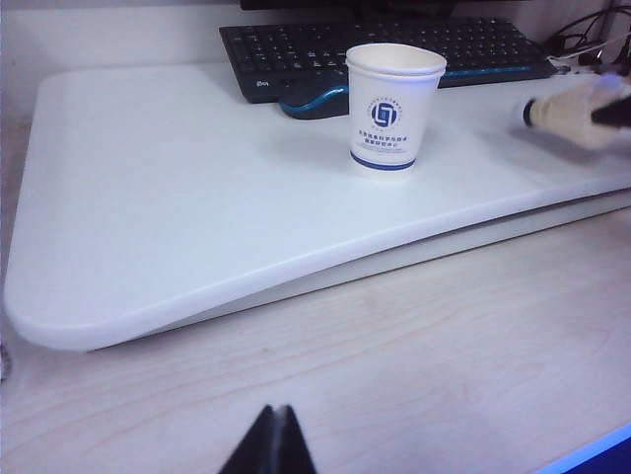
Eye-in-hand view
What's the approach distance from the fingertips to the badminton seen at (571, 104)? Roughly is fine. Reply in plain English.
The gripper's remaining advance to be level with the badminton seen at (571, 104) is 33cm.
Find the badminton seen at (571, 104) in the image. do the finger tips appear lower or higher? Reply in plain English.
The finger tips are lower in the image.
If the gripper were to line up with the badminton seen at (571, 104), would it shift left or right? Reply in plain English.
To reach the badminton seen at (571, 104), the hand has to go right.
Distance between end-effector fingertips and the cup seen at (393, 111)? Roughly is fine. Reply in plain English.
The Euclidean distance from the gripper fingertips to the cup seen at (393, 111) is 27cm.
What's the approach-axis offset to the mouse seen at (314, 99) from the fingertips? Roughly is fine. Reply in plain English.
The approach depth from the fingertips to the mouse seen at (314, 99) is about 40cm.
